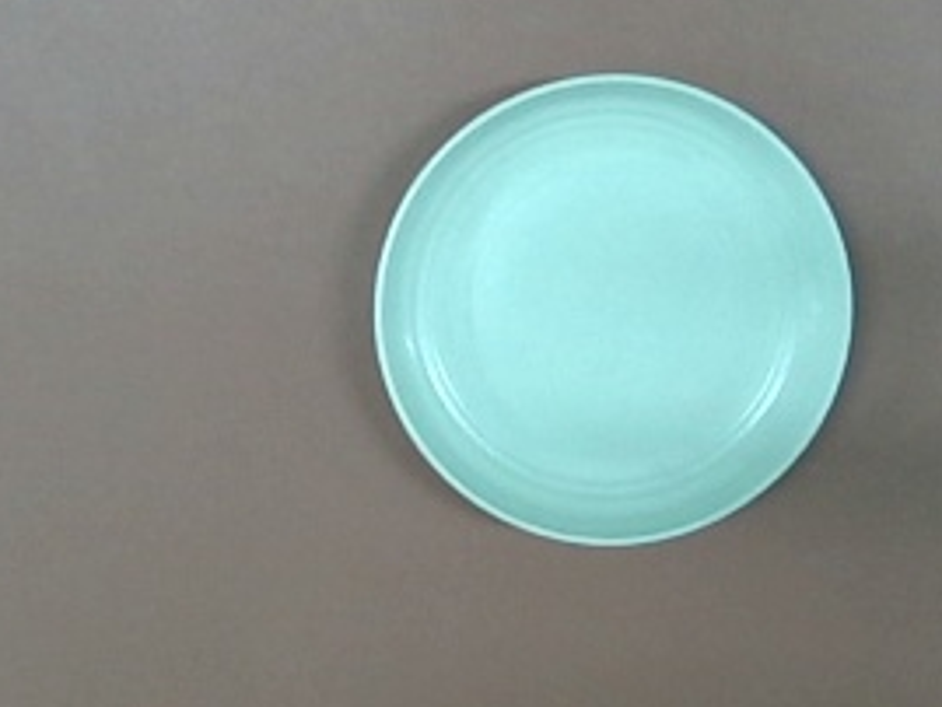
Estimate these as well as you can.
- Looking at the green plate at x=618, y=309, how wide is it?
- Around 20.0cm, I'd say.
